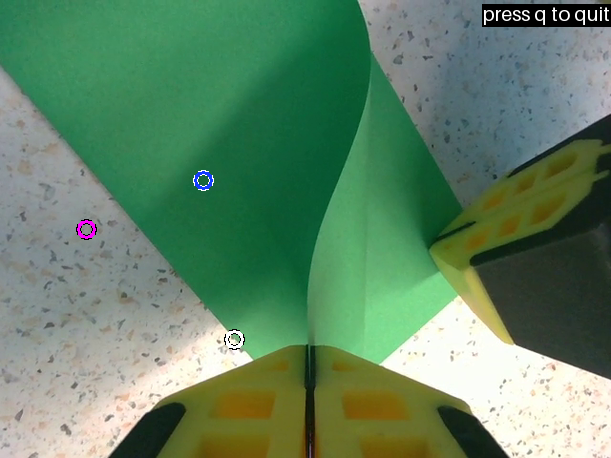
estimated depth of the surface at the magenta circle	114 millimeters
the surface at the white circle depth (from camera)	131 millimeters
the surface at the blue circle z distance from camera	120 millimeters
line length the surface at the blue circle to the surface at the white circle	56 millimeters
